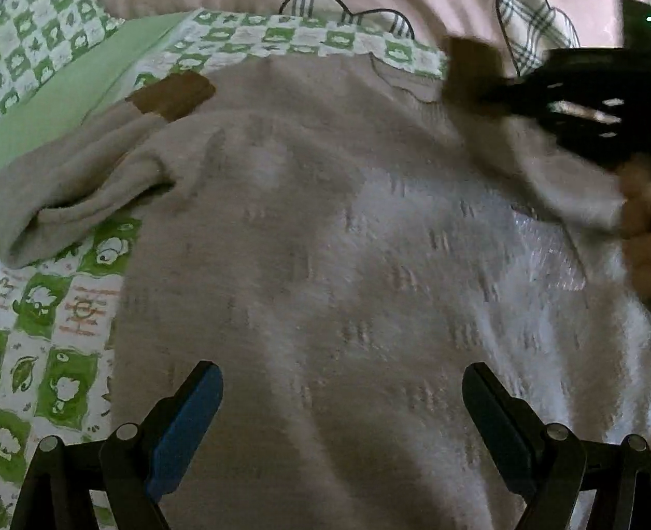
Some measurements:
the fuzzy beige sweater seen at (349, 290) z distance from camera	19.6 centimetres
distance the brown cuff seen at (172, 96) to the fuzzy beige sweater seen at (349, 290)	22.2 centimetres
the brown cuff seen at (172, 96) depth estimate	22.8 centimetres
